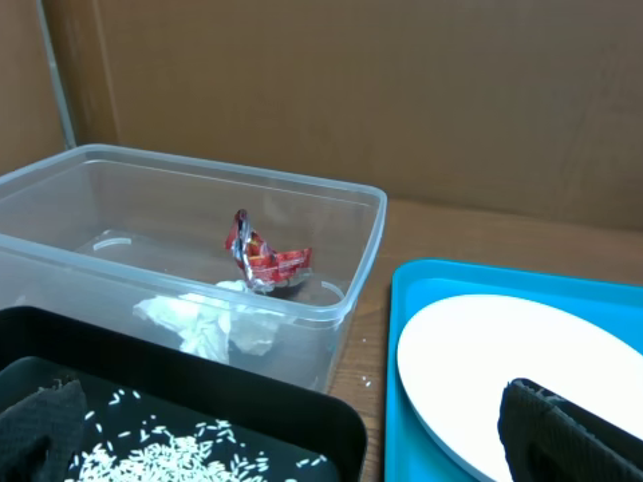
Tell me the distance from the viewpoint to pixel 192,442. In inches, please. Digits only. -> 10.4
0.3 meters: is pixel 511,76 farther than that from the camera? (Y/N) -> Y
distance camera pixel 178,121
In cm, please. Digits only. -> 65.2
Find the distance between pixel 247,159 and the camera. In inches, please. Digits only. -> 25.7
